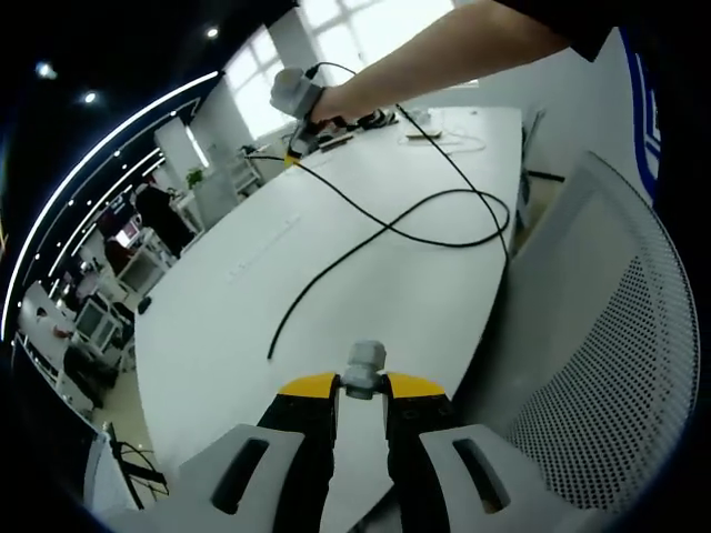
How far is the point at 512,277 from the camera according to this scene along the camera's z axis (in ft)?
0.99

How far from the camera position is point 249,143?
3698 mm

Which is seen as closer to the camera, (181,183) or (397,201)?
(397,201)

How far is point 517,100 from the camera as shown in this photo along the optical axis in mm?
1277

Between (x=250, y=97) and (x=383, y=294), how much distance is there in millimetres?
4217

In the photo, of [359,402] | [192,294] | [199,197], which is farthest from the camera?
[199,197]

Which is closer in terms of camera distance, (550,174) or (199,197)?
(199,197)

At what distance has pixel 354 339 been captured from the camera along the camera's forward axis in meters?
0.34

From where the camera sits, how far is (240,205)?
3.450ft

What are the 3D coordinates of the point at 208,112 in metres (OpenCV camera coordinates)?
(-3.286, -3.373, 3.485)

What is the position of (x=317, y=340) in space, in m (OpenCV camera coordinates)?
(-0.066, 0.115, 0.354)

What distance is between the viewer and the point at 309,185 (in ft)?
2.88

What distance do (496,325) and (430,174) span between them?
50.3 cm

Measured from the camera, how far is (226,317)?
18.31 inches

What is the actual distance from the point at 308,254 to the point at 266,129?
386.5 cm

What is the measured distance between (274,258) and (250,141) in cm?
428.7

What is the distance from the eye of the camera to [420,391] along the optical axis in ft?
0.28
